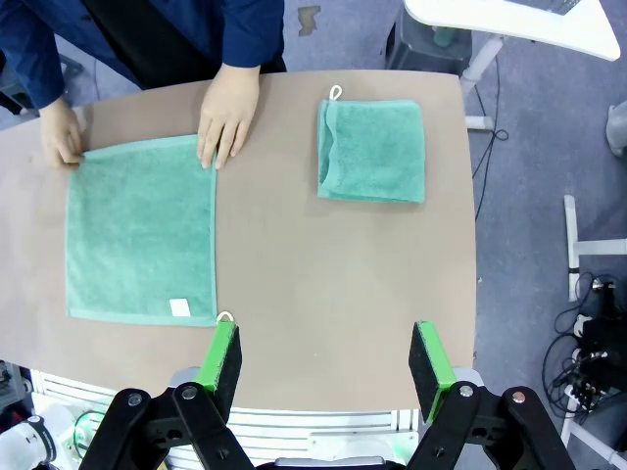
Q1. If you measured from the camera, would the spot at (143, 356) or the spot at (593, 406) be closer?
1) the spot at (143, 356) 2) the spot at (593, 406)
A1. 1

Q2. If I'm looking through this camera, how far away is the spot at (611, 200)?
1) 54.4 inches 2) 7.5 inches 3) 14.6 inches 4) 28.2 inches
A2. 1

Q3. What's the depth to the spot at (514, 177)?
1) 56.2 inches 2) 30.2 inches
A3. 1

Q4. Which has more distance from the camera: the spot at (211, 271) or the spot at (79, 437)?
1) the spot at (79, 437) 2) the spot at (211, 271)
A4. 1

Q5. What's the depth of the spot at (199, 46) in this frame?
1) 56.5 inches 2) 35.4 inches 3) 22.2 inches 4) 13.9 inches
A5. 3

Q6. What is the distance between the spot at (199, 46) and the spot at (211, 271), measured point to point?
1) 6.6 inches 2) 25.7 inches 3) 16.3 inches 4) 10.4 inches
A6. 3

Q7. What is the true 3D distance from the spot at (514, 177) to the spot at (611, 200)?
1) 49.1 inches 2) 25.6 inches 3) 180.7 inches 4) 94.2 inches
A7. 2

